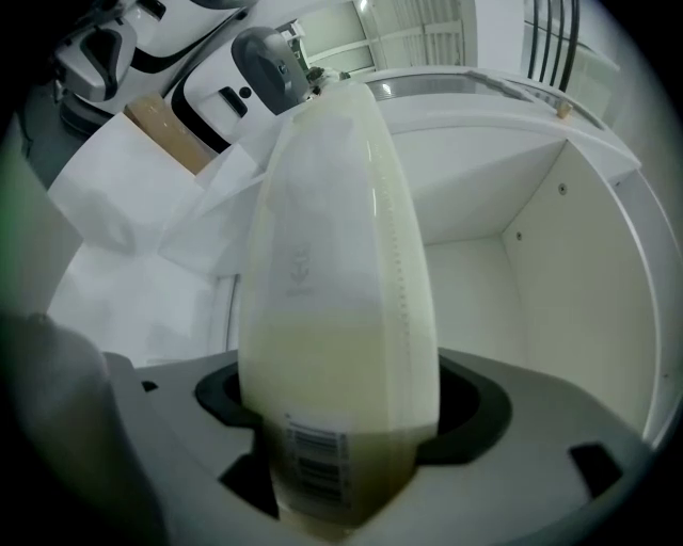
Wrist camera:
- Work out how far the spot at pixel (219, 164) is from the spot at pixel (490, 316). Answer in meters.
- Around 0.729 m.
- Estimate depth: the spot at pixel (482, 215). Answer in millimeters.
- Around 204 mm.
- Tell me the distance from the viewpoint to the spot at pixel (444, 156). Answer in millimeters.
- Around 128 mm.
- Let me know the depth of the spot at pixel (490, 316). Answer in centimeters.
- Around 21.2 cm.
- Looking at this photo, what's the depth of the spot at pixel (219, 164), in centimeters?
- Around 34.5 cm.
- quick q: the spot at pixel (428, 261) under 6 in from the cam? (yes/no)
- No.
